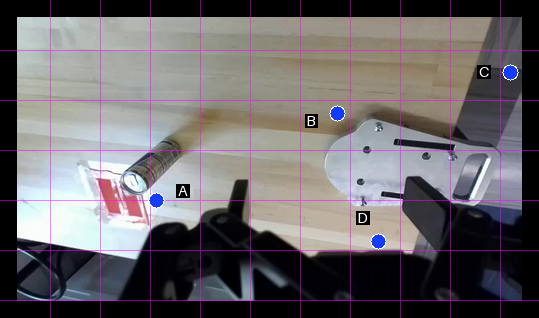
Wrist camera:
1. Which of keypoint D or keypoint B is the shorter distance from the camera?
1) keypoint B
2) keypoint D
1)
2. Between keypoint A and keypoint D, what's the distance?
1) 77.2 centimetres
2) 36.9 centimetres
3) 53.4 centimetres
3)
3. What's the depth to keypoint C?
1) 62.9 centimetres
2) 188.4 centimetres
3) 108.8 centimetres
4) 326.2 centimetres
3)
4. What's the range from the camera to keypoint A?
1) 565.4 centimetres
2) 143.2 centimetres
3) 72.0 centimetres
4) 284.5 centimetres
3)
